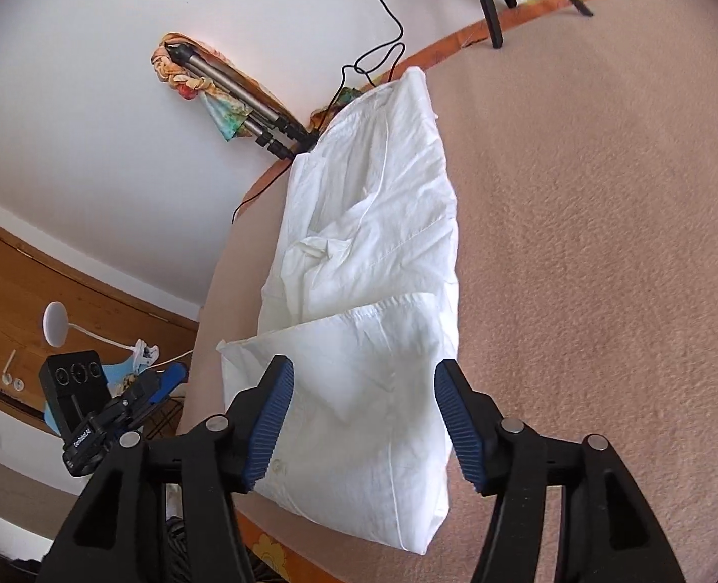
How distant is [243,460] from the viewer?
0.068 metres

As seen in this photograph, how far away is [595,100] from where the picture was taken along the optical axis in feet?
0.456

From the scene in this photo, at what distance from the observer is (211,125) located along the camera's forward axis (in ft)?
1.677

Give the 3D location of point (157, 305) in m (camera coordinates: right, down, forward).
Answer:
(-1.065, 0.077, 1.406)

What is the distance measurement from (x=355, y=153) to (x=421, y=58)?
19.8 cm

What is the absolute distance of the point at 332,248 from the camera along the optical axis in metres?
0.232

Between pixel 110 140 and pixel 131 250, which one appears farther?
pixel 131 250

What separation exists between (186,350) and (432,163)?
1.697 meters

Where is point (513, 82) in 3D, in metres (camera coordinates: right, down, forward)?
(0.135, -0.183, 0.203)

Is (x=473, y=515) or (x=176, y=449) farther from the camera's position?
(x=473, y=515)

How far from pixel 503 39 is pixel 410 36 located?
158 millimetres

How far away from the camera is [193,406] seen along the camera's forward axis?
42.2 centimetres

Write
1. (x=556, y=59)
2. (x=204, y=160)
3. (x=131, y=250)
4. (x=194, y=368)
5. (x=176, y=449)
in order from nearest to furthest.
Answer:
(x=176, y=449) < (x=556, y=59) < (x=194, y=368) < (x=204, y=160) < (x=131, y=250)

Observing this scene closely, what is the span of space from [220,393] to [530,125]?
43.0 cm

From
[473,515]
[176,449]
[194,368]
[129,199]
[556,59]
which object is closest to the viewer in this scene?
[176,449]

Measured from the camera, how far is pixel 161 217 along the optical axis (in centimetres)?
82.7

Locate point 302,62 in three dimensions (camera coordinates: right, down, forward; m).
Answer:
(-0.089, -0.357, 0.386)

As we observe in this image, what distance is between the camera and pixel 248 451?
0.071 meters

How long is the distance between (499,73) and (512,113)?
7.3 centimetres

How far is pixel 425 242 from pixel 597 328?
11.5 cm

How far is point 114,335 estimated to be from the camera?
116.9 cm

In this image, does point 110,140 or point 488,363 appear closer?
point 488,363

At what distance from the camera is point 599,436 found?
6.3 cm
